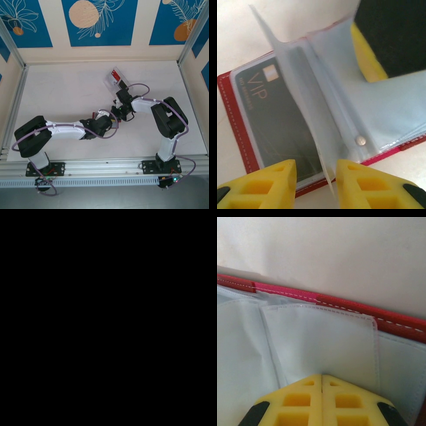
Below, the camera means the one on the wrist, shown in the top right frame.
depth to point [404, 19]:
6.7 centimetres
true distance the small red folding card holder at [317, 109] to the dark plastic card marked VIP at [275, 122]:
3.2 centimetres
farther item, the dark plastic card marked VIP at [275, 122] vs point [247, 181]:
The dark plastic card marked VIP at [275, 122]
